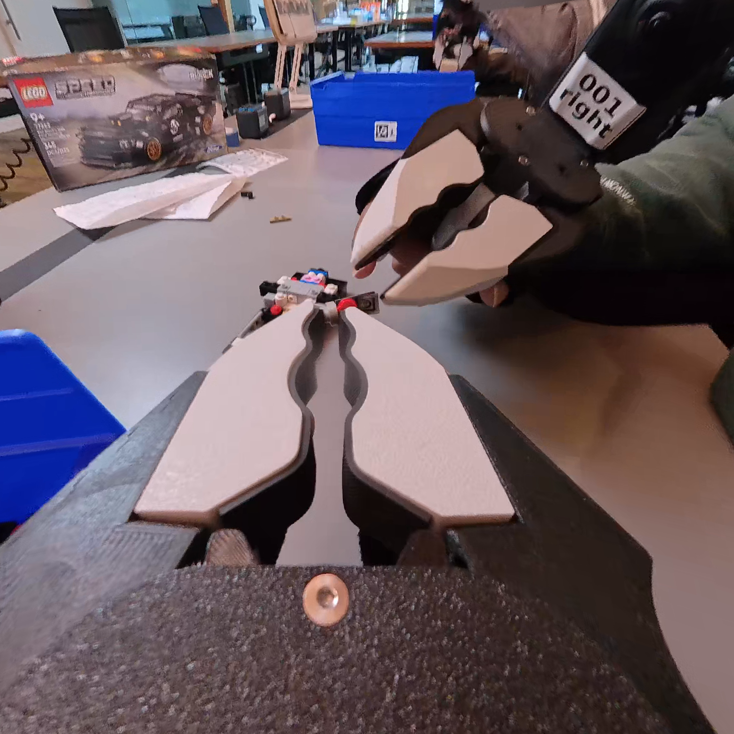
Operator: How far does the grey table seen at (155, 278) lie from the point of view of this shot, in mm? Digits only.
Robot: 329
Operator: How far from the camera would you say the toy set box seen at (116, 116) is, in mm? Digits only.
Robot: 465
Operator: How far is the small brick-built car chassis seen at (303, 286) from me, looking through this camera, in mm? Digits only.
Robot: 283
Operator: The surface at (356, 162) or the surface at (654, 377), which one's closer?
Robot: surface at (654, 377)
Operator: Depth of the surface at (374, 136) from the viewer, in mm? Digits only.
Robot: 665
